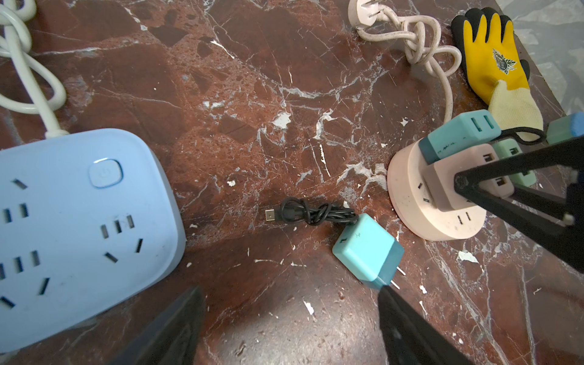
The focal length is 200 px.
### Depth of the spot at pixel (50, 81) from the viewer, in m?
0.149

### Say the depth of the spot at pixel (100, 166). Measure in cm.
12.2

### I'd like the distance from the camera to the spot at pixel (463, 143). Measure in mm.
168

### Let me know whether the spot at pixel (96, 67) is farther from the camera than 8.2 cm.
yes

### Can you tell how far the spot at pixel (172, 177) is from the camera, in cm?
16.1

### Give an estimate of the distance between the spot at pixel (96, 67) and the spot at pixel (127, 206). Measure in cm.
12.7

